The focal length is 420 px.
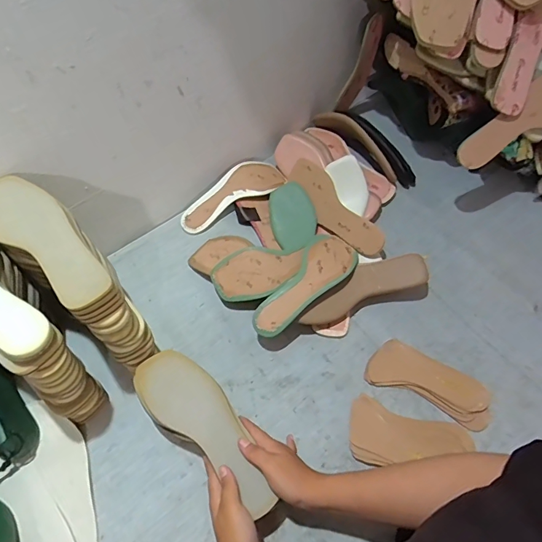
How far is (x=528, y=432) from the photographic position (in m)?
0.582

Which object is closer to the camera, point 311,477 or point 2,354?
point 2,354

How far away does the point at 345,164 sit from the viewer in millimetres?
767

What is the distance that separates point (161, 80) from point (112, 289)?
0.326 metres

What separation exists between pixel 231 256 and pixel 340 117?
38.4 centimetres

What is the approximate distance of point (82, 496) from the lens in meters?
0.549

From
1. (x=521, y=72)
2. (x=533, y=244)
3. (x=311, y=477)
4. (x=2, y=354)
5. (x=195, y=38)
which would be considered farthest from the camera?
(x=533, y=244)

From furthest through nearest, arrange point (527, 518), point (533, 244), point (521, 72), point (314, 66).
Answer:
point (314, 66)
point (533, 244)
point (521, 72)
point (527, 518)

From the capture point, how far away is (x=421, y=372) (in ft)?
2.033

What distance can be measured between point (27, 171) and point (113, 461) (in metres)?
0.411

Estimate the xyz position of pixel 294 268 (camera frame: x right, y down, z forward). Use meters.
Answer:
(0.038, -0.003, 0.672)

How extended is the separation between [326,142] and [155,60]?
0.391m

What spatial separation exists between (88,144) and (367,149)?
1.706 ft

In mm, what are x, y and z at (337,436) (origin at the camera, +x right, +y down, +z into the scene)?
(93, 234, 586)

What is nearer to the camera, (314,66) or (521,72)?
(521,72)

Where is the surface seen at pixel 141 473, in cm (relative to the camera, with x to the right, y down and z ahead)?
(-17.7, 27.8, 57.0)

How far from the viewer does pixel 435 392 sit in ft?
1.989

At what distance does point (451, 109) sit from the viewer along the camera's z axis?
0.729 meters

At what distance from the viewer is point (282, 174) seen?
837mm

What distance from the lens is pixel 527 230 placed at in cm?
76.7

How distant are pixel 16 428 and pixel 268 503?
34.8 cm

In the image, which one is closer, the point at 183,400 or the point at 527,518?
the point at 527,518

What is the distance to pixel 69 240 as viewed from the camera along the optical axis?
1.610 ft
